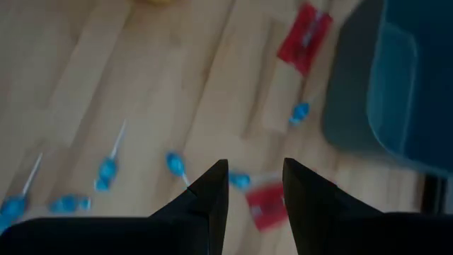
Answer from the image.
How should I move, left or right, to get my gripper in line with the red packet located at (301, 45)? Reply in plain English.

The red packet located at (301, 45)? right.

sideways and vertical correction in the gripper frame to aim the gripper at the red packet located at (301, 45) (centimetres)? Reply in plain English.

Move 10.6 centimeters right and 5.1 centimeters up.

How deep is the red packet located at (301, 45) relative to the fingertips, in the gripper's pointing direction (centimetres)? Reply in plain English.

Close to 29.4 centimeters.

